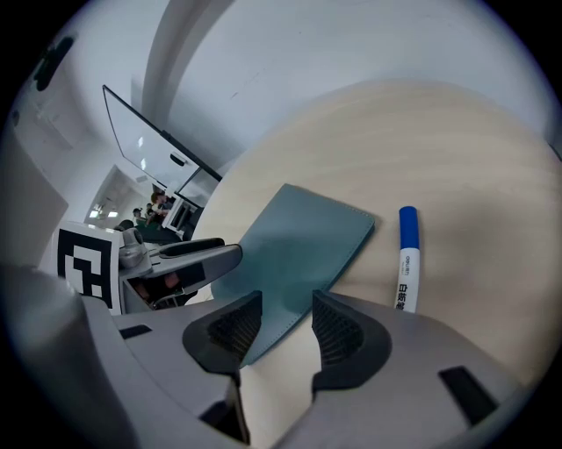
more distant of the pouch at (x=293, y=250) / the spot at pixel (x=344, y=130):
The spot at pixel (x=344, y=130)
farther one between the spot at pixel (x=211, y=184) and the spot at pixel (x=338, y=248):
The spot at pixel (x=211, y=184)
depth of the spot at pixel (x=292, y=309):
12.0 centimetres
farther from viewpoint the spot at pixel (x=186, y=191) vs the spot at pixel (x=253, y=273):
The spot at pixel (x=186, y=191)
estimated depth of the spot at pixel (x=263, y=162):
35.9 centimetres
